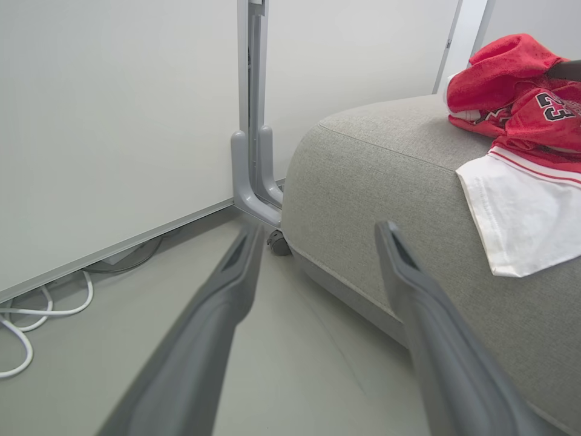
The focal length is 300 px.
the jersey at [570, 115] camera distance - 250 millimeters.
point [376, 332] distance to camera - 528 millimeters.
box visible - No.
